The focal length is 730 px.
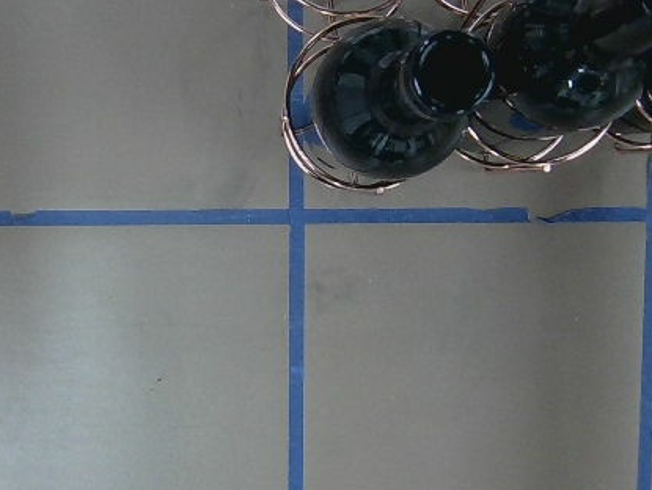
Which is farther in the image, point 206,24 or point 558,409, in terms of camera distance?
point 558,409

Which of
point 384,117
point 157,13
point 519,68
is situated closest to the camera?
point 384,117

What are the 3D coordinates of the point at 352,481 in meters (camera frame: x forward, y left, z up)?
(0.498, -0.018, -0.161)

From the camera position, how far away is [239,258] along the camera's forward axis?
1.584 ft

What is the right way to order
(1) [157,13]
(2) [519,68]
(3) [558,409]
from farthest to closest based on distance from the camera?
(3) [558,409]
(1) [157,13]
(2) [519,68]

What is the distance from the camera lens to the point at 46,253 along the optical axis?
0.474 metres

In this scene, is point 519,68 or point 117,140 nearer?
point 519,68

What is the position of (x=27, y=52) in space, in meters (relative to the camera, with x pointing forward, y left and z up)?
(0.464, 0.196, 0.126)

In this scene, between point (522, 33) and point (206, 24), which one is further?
point (206, 24)

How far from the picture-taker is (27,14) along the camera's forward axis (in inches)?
18.21

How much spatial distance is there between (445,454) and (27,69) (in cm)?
38.0

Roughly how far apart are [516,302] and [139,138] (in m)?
0.274

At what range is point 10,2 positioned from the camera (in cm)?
46.1

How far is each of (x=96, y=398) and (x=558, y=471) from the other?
12.53 inches

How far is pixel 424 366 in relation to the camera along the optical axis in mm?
496

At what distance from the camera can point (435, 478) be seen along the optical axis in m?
0.502

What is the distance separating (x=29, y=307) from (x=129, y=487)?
141mm

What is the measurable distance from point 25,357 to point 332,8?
0.308m

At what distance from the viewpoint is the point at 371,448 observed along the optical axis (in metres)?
0.497

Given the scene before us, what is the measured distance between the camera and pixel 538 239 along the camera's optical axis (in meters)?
0.495

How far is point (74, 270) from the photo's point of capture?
1.561 ft

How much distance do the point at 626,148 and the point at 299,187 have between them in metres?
0.215

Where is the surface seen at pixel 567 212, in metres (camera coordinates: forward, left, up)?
(0.495, -0.161, 0.021)
